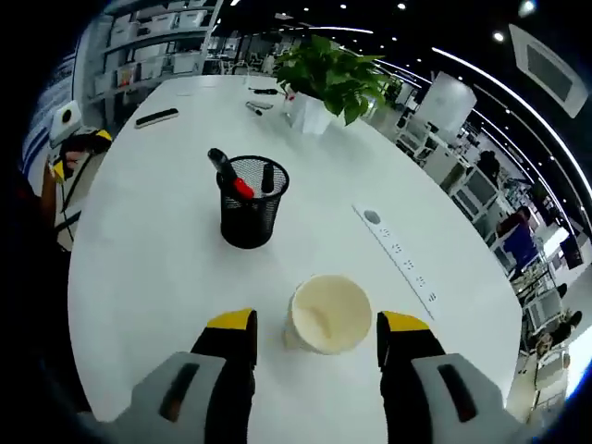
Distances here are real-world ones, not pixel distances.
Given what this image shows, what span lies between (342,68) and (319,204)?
0.40 metres

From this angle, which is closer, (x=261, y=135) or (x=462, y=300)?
(x=462, y=300)

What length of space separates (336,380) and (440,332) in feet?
0.73

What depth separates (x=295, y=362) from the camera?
0.598 ft

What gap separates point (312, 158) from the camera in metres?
0.48

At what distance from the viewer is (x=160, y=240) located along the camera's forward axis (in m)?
0.22

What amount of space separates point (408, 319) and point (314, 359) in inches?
6.13

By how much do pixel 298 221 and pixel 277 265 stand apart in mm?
93

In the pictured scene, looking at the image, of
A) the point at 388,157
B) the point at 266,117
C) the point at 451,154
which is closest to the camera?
the point at 266,117

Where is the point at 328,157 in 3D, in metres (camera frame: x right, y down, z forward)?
(0.052, -0.191, 0.517)

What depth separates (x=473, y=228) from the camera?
0.62m

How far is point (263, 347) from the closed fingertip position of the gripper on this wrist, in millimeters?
117

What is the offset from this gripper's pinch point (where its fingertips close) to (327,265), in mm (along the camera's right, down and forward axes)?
(15, 2, 159)

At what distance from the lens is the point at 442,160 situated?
2.31 metres

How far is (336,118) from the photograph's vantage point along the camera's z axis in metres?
0.85

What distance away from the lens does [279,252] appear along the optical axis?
0.28 metres

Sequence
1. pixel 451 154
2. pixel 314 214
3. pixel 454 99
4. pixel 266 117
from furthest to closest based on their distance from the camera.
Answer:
pixel 454 99 > pixel 451 154 > pixel 266 117 > pixel 314 214

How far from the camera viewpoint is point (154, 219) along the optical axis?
23.3 centimetres

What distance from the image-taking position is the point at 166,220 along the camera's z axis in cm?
24.1

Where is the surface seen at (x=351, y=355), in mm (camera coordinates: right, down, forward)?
(53, 164, 204)

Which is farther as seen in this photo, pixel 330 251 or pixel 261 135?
pixel 261 135

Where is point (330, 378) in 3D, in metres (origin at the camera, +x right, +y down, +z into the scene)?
(0.024, 0.180, 0.177)

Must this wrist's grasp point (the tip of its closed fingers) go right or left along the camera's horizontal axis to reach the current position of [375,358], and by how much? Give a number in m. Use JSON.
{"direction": "right", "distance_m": 0.076}

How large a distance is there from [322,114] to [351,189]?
0.957ft

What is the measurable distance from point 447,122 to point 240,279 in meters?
5.04

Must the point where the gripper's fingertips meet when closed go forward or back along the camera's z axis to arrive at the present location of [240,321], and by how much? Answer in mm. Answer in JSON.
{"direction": "back", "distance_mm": 38}
